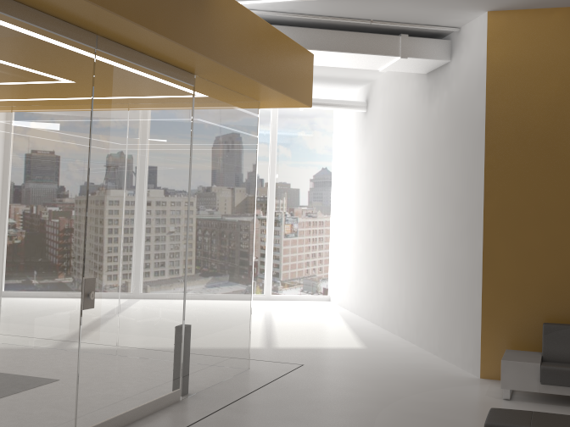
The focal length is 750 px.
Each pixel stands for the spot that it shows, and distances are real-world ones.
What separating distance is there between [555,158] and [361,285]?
624cm

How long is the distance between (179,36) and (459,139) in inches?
192

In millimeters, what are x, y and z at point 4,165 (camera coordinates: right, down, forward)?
(-1900, -328, 5155)

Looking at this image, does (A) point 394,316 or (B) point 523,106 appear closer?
(B) point 523,106

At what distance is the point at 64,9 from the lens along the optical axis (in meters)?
5.34

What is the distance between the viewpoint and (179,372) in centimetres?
762

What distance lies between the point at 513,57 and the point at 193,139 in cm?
412

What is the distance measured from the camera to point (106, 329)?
6.38 m

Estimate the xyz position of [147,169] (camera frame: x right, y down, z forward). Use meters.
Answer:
(-1.25, -0.40, 6.88)

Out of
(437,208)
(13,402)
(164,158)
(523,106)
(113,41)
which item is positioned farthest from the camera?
(437,208)

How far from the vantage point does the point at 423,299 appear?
11.1 meters

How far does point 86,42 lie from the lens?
593 centimetres

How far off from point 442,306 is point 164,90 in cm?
526

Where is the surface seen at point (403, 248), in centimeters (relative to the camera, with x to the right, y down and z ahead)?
(190, 56, 1210)

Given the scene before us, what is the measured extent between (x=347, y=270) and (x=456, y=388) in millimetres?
7137

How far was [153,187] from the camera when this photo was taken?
7.01 metres

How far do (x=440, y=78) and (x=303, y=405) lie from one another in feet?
17.5

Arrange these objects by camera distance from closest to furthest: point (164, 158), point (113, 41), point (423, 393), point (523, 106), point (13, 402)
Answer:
1. point (13, 402)
2. point (113, 41)
3. point (164, 158)
4. point (423, 393)
5. point (523, 106)

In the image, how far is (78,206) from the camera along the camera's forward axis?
5.95 meters

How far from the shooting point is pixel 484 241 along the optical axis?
29.9ft

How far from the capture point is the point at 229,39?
723 centimetres

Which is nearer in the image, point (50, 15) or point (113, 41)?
point (50, 15)

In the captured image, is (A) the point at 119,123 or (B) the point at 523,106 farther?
(B) the point at 523,106
